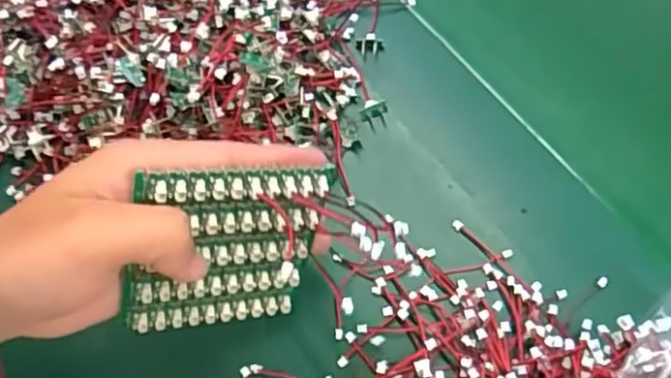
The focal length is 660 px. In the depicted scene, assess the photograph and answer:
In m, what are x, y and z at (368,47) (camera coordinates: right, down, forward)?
(0.019, -0.082, 0.383)

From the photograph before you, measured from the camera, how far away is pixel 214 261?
279 millimetres

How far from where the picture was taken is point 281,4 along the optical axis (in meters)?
0.374

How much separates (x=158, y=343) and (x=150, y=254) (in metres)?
0.113

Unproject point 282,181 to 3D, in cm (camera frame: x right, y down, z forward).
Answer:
(-2.2, -0.3, 26.9)

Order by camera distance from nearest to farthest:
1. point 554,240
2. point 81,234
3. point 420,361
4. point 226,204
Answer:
point 81,234
point 226,204
point 420,361
point 554,240

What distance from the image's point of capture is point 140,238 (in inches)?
9.13

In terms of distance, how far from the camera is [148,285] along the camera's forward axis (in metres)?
0.276

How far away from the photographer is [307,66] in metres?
0.365

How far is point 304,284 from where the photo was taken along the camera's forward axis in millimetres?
345

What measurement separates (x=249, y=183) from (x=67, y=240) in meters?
0.071

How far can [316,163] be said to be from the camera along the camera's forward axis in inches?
10.95

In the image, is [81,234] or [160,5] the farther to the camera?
[160,5]

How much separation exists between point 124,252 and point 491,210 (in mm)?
193

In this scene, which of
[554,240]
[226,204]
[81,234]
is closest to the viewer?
[81,234]

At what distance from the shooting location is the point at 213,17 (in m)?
0.342

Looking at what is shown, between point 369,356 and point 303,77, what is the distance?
0.153m

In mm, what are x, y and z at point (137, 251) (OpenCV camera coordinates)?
(-70, 22, 234)

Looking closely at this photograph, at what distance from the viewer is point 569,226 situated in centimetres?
34.0

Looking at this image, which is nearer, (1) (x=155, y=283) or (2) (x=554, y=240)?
(1) (x=155, y=283)

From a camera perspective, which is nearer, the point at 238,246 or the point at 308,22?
the point at 238,246
